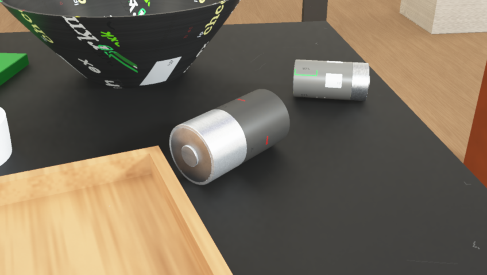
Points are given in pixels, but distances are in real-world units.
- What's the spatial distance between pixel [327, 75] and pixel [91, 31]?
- 15.4 cm
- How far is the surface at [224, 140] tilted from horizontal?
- 55°
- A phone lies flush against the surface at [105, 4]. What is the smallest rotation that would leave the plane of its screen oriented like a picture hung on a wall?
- 38°
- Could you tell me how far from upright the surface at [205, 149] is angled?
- 1°
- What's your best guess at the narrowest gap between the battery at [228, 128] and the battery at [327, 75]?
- 5.5 cm
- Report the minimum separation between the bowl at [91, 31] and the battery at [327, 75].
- 5.7 cm
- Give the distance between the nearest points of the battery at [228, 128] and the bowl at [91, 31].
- 6.7 cm
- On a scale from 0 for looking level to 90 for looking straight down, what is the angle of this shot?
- 28°
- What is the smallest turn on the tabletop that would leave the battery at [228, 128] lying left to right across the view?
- 48°
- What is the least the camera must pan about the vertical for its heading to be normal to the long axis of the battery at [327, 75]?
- 9°
